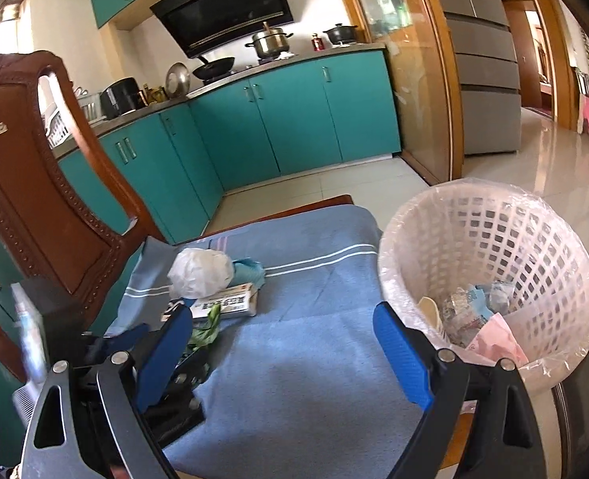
Input: How far back from the lens is the surface at (229,301)?
Output: Looking through the camera, the surface at (229,301) is about 10.8 inches away.
Input: Under 8 inches from the camera, the surface at (81,209)?
Output: no
Input: I want to know how far the surface at (170,173) is from the camera.
Output: From the lens, the surface at (170,173) is about 41.6 inches away.
Input: What depth would a depth sensor at the camera report for the surface at (256,350)?
Output: The surface at (256,350) has a depth from the camera of 9.3 inches.
Input: Tell me the distance from the camera to the surface at (448,119).
Output: The estimated depth of the surface at (448,119) from the camera is 30.2 inches.
